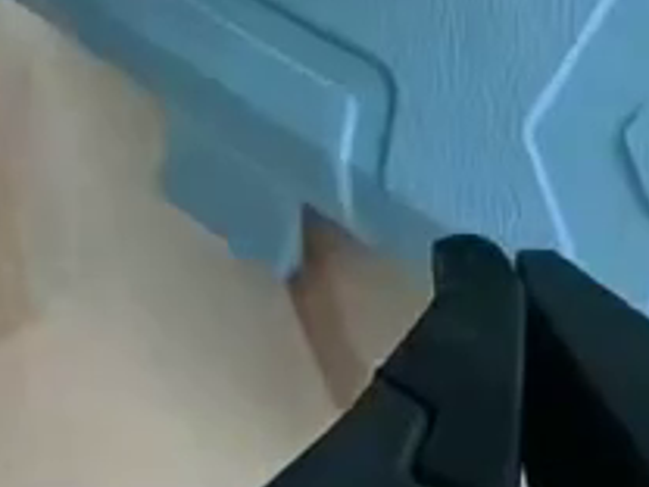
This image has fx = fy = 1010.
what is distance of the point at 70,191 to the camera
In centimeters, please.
25.7cm.
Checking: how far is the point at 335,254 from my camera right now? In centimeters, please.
22.2cm.
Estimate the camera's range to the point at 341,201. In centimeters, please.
16.8cm.
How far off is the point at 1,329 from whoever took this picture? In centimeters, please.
25.7cm.
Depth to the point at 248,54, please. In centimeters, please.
17.4cm.
